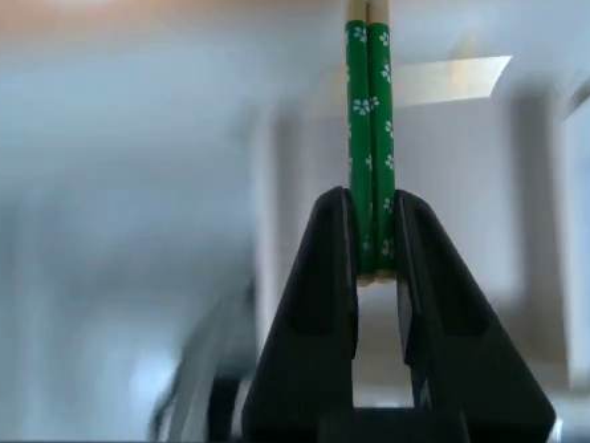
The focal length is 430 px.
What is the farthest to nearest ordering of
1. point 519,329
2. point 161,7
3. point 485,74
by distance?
1. point 519,329
2. point 485,74
3. point 161,7

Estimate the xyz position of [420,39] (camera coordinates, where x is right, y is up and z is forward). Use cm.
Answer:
(8.8, 12.7, 29.3)

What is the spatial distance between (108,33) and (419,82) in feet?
0.819

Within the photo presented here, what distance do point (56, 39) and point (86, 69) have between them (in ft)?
0.172

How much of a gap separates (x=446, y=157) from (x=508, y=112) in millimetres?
100

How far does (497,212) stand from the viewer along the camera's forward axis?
56.8 cm

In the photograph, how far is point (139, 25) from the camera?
0.843 feet

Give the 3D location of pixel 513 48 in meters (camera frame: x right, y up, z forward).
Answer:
(0.167, 0.133, 0.314)

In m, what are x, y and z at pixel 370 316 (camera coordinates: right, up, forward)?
(0.107, -0.133, 0.602)

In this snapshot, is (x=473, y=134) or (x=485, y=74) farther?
(x=473, y=134)

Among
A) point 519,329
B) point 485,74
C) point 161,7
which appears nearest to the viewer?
point 161,7

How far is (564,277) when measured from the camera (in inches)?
17.08

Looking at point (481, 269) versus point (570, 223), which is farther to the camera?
point (481, 269)

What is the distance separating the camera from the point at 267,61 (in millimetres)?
323

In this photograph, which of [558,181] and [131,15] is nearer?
[131,15]

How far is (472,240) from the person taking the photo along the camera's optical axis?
58.1 cm

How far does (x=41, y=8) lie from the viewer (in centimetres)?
27.3

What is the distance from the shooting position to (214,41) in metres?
0.289

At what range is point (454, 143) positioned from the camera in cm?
57.0

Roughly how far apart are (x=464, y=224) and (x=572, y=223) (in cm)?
16.9

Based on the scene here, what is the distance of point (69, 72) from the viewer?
0.331m

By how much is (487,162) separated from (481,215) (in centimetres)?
7.3

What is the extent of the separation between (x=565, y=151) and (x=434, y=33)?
0.789 ft
